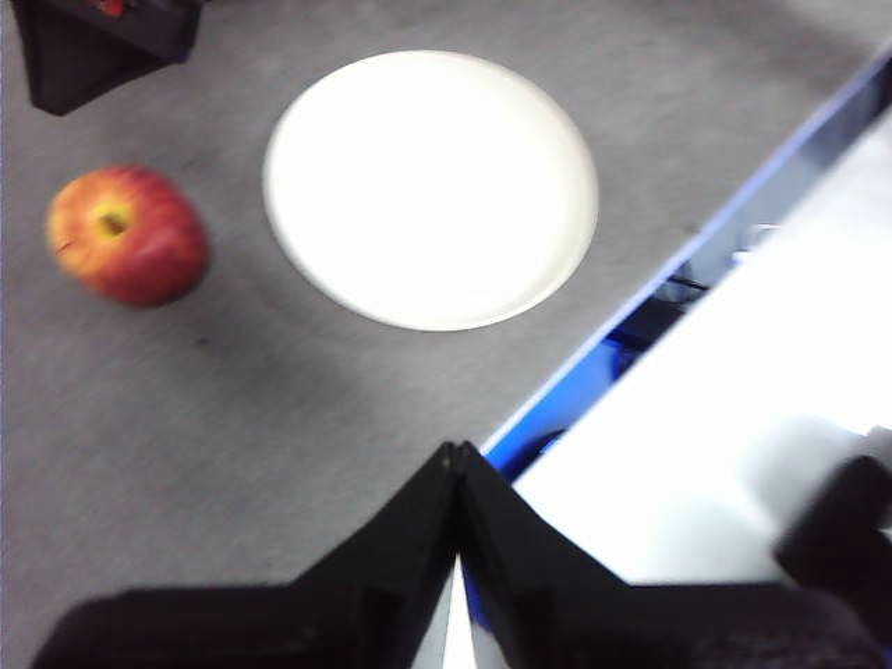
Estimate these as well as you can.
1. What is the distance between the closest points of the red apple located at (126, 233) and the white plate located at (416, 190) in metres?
0.04
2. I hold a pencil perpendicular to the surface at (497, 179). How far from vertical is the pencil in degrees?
2
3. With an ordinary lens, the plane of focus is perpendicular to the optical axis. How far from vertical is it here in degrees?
69
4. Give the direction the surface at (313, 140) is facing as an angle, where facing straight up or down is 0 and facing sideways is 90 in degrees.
21
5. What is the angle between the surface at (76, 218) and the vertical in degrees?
81
